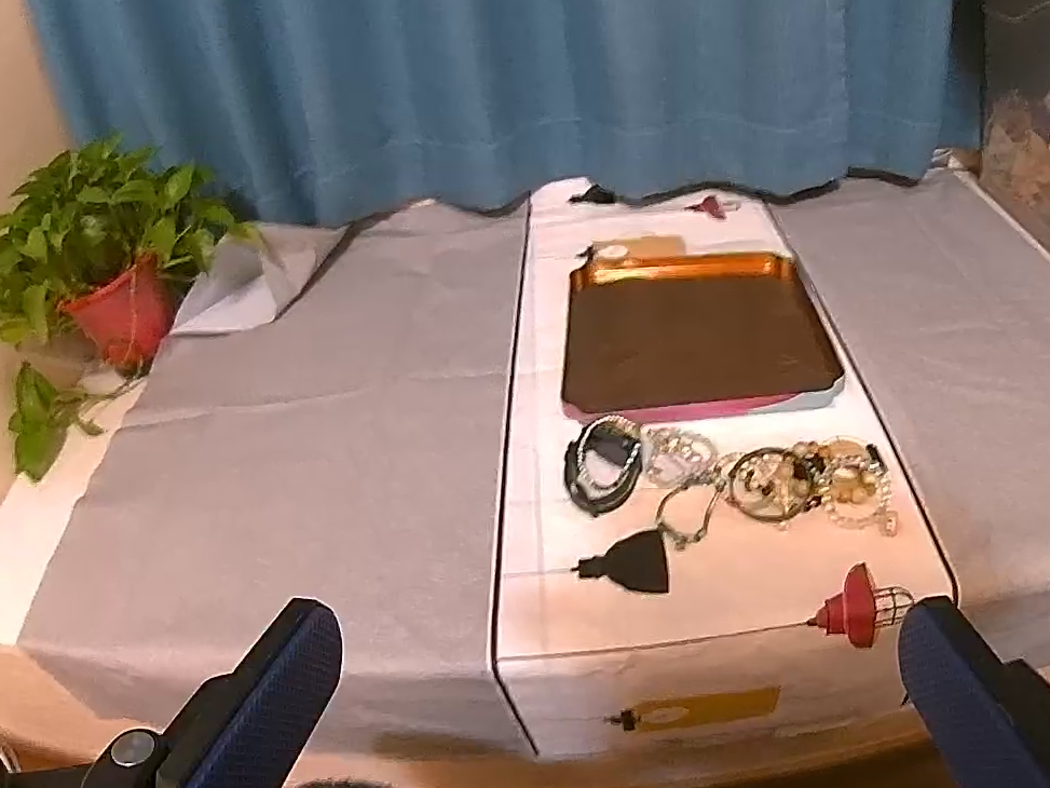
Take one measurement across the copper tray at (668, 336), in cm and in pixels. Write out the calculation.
Physical span ~ 26.0 cm
Edges: (566, 341), (825, 331)
Span in pixels = sqrt((825 - 566)**2 + (341 - 331)**2) = 259 px
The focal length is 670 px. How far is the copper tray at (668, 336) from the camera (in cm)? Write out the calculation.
Distance from the camera = focal length * physical span / span in pixels = 670 * 26.0 / 259 = 67.3 cm
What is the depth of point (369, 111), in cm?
79.8
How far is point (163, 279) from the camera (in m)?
0.688
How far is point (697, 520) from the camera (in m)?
0.486
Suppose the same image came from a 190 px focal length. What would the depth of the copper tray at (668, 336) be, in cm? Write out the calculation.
Distance from the camera = focal length * physical span / span in pixels = 190 * 26.0 / 259 = 19.1 cm
